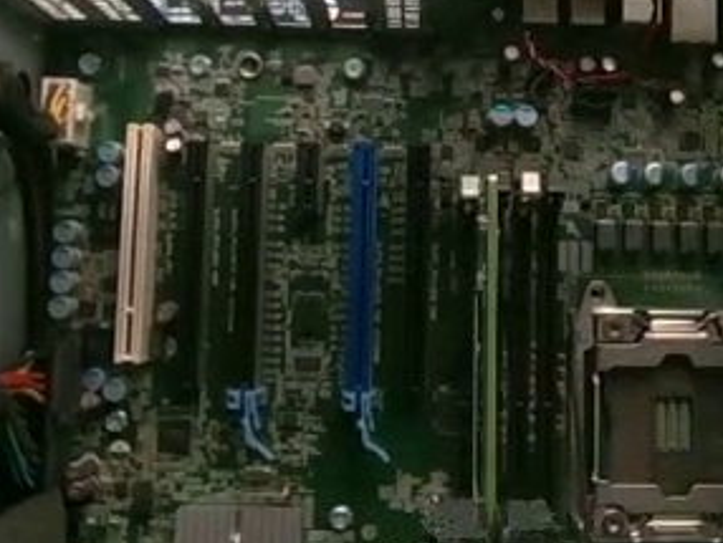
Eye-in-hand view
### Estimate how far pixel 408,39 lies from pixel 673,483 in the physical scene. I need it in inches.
7.5 in

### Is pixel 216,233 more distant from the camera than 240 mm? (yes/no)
Yes

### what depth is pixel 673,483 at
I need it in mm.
363 mm

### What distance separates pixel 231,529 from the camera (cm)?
36.7 cm

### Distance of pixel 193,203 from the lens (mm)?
370 mm

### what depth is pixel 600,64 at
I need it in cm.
36.5 cm

